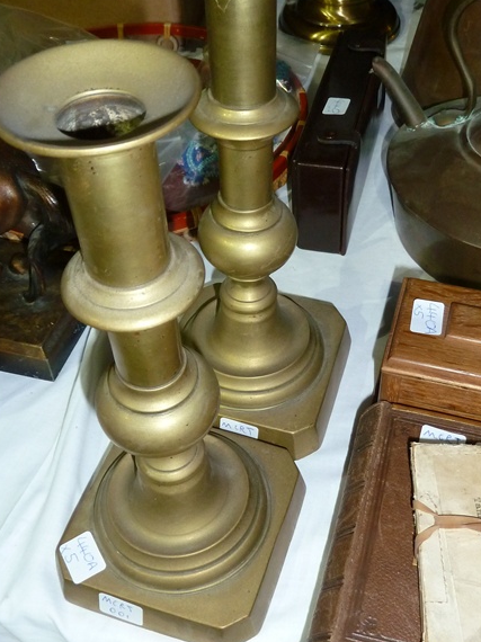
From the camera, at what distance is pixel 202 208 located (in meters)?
0.88

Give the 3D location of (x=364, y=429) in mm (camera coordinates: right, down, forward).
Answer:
(113, 98, 648)

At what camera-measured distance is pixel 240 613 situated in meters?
0.56

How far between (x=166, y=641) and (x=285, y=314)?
1.05 feet

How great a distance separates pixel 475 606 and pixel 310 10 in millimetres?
999

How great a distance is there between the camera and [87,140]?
1.12 feet

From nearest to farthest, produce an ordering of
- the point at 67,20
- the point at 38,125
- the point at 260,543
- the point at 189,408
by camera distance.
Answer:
the point at 38,125
the point at 189,408
the point at 260,543
the point at 67,20

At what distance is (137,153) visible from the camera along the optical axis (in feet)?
1.15

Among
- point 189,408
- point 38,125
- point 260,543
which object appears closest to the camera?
point 38,125

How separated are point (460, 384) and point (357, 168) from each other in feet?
1.20

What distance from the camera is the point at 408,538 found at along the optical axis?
21.9 inches

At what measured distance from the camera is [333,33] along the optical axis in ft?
3.86

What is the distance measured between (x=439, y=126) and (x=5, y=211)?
469 millimetres

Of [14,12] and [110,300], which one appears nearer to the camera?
[110,300]

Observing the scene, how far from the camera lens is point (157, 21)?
112 centimetres

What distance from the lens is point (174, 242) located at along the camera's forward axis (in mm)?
438

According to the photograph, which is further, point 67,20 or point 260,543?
point 67,20

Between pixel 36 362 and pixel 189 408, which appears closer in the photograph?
pixel 189 408

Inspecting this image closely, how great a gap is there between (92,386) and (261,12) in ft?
1.45

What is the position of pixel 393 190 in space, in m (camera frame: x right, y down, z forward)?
(0.17, -0.14, 0.76)

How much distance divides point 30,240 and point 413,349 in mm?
410

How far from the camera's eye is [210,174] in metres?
0.88

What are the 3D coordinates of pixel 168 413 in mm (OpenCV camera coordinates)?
(-48, 62, 483)
